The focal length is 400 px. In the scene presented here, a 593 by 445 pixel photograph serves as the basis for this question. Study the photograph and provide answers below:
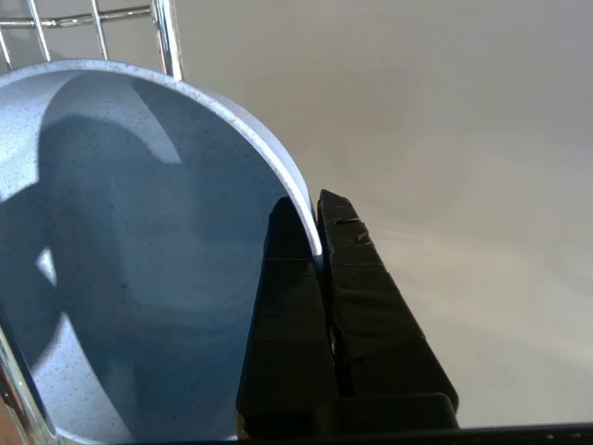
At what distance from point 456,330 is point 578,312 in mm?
69

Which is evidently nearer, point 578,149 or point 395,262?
point 578,149

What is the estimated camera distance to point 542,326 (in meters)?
0.242

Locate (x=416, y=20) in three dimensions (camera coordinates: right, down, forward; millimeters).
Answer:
(60, -102, 207)

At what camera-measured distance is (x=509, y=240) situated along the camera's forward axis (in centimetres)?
23.0

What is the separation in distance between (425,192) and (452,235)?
30mm

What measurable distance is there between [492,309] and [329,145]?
143 mm

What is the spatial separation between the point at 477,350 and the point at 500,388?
3.3 cm

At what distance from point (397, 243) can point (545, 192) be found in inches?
3.39

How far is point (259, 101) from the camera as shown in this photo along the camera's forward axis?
0.267 metres

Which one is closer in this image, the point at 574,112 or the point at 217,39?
the point at 574,112

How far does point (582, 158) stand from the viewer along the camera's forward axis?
7.85 inches

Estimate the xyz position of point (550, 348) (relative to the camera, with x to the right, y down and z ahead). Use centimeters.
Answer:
(15.2, 7.6, 24.5)

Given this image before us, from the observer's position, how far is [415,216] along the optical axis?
9.83 inches

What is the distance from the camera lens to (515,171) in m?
0.215

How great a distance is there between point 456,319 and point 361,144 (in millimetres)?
130

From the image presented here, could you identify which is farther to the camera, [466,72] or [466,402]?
[466,402]

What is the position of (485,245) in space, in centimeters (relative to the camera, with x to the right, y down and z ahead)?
(10.9, 1.4, 23.8)

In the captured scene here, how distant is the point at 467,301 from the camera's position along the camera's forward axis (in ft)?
0.843

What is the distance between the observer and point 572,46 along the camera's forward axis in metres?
0.184

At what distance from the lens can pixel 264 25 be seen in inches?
9.63
